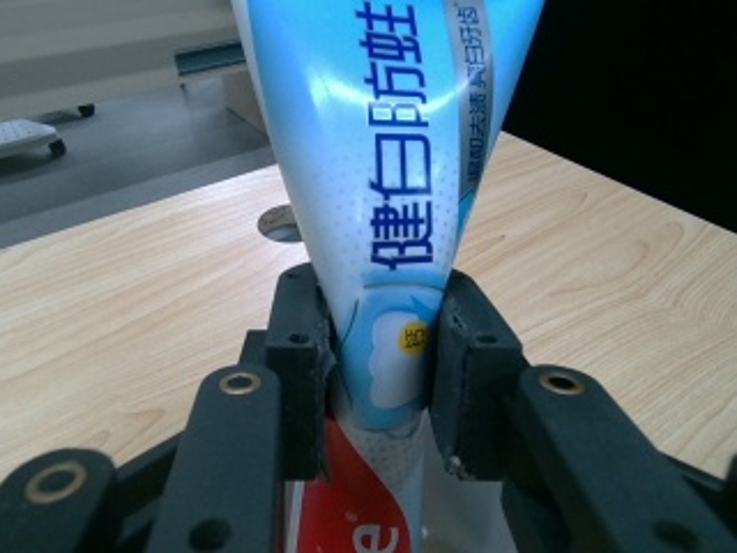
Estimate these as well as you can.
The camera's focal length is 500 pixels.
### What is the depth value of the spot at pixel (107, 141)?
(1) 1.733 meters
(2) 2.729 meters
1

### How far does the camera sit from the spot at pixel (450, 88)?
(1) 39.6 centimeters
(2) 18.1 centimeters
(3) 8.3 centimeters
3

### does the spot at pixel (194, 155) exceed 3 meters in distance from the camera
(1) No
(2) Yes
1

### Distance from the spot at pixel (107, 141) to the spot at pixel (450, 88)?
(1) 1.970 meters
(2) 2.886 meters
1

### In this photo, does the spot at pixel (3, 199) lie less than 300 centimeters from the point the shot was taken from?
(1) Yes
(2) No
1

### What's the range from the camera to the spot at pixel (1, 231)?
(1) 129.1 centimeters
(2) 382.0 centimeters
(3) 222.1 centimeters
1

